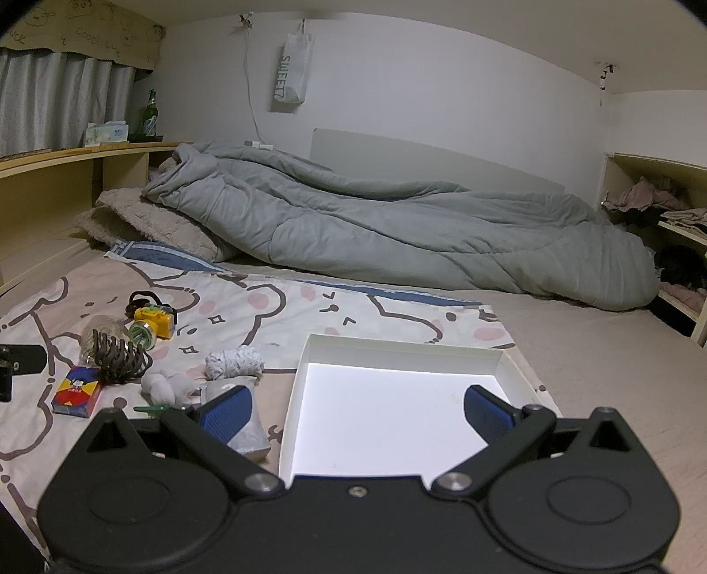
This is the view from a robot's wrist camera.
how far away is point <605, 230> from the camera in this shot
Answer:
40.7 inches.
What distance separates point <408, 62> from the camera?
Answer:
I'd estimate 42.5 inches.
Compute the depth difference, point <628, 296> minus point <283, 316>.
Answer:
11.1 inches more distance.
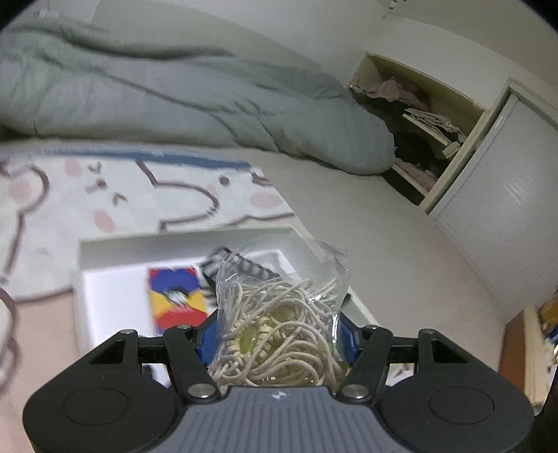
how far away is point <445, 147> from the camera in this shot
Answer:
36.3 inches.
What distance separates point <457, 131> from the camera?
Answer:
I'd estimate 36.4 inches.
Compute the depth difference, point <260, 116> minus point <101, 113>.
Answer:
10.8 inches more distance.
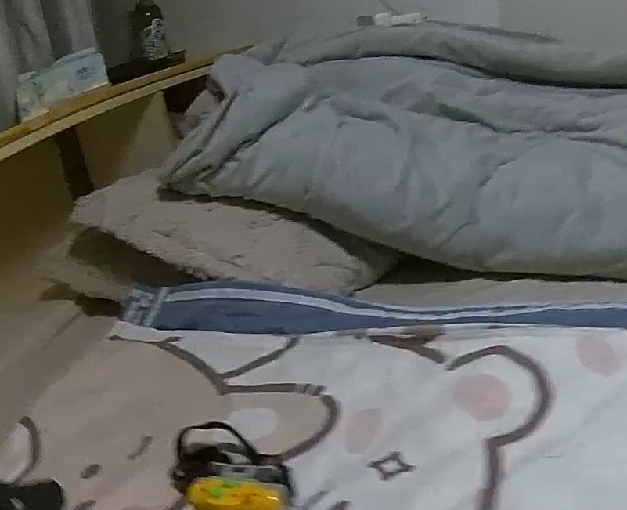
how far away is point <254, 385> from the camera in this shot
Answer:
22.1 inches.
What distance separates point <329, 172> from the camera?
Answer:
I'd estimate 27.5 inches.
Compute the depth difference, point <468, 113> minus point <457, 410>.
Answer:
13.0 inches more distance.
